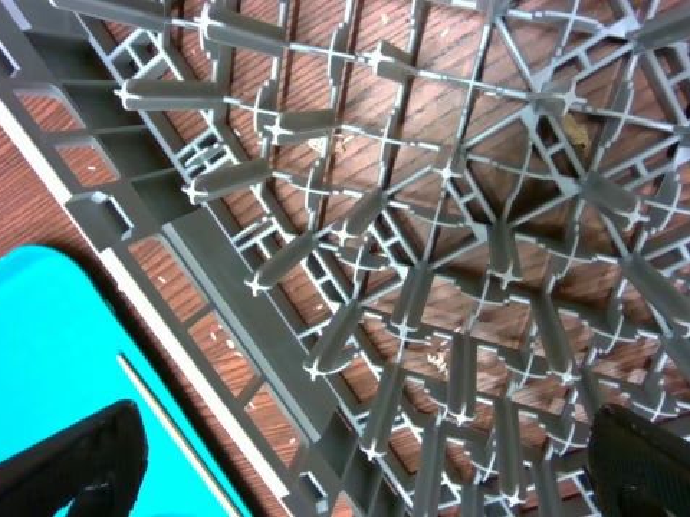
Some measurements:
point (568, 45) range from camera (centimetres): 23
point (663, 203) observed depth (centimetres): 22
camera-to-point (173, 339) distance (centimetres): 24
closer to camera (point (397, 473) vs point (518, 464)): point (518, 464)
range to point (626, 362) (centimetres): 28
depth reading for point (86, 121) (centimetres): 26
